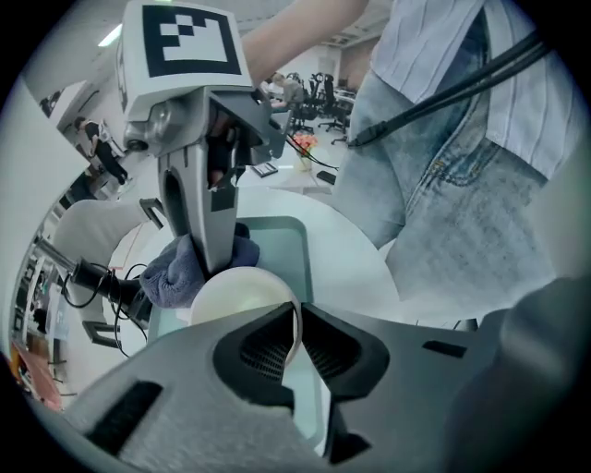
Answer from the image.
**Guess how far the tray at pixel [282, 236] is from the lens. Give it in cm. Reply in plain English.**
Along the camera's viewing axis, the tray at pixel [282, 236] is 23.1 cm out.

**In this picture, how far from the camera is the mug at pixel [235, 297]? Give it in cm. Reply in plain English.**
Judging by eye, the mug at pixel [235, 297] is 12.0 cm from the camera.

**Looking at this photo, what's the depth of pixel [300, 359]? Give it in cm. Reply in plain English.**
The z-distance from the camera to pixel [300, 359] is 13.0 cm.

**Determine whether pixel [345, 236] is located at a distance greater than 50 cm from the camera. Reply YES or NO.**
NO.

